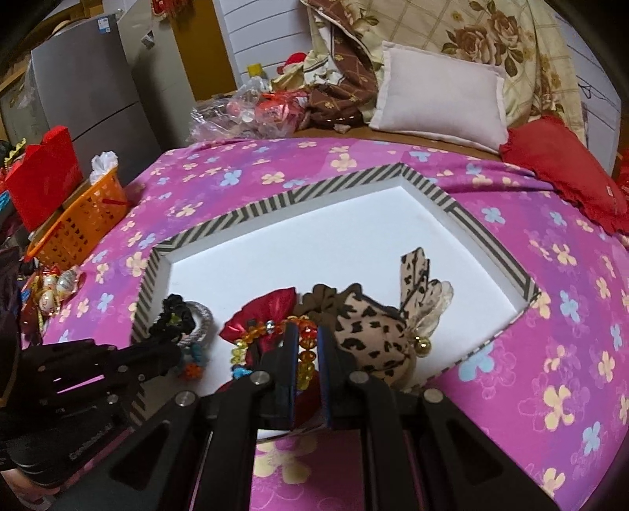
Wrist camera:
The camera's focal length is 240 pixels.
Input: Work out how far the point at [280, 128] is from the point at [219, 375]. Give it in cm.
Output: Roughly 67.3 cm.
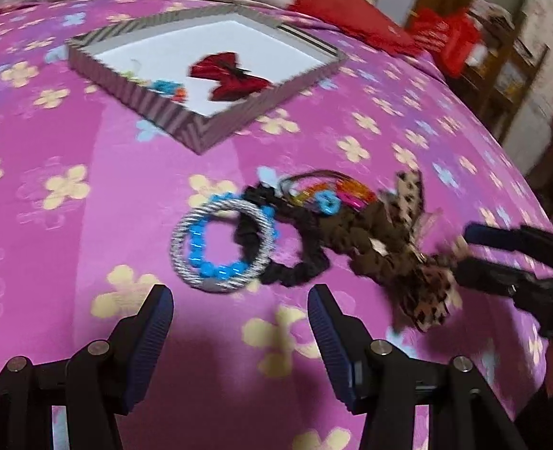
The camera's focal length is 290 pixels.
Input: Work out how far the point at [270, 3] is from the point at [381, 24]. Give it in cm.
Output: Roughly 34.4 cm.
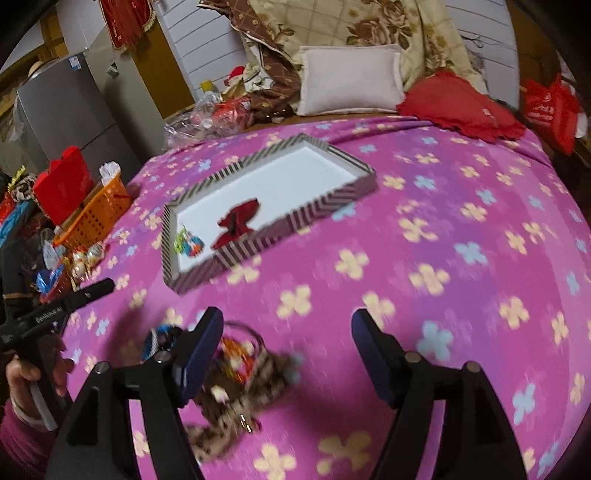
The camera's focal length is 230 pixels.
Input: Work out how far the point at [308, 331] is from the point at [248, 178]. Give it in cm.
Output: Roughly 33.4 cm.
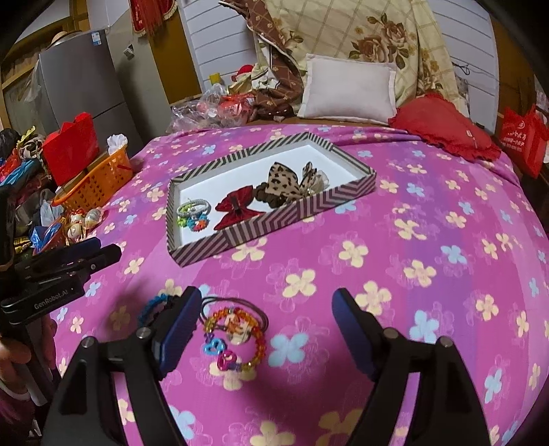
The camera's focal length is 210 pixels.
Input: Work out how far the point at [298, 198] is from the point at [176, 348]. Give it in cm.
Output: Roughly 24.1 cm.
